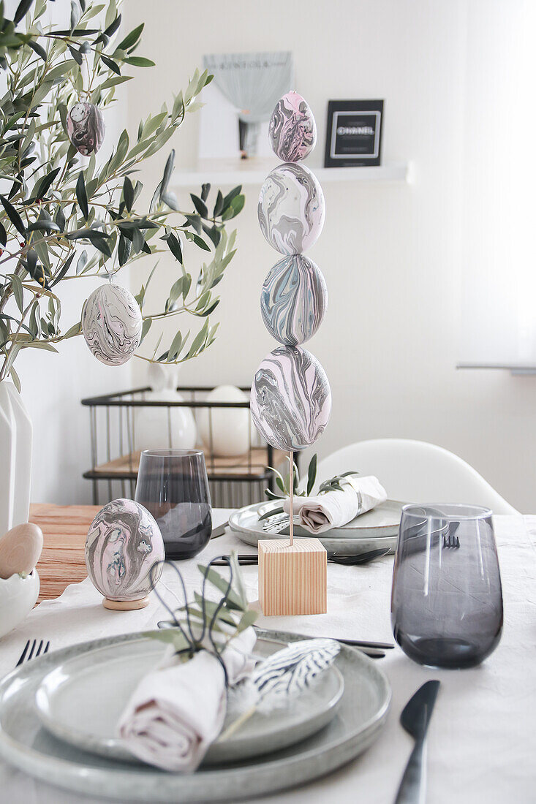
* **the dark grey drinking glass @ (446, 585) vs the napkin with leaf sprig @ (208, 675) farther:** the dark grey drinking glass
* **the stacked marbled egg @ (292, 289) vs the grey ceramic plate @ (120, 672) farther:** the stacked marbled egg
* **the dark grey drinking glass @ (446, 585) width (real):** 0.076 meters
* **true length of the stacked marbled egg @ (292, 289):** 0.311 meters
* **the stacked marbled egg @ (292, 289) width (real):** 0.055 meters
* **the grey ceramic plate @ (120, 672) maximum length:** 0.180 meters
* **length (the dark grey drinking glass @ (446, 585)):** 0.115 meters
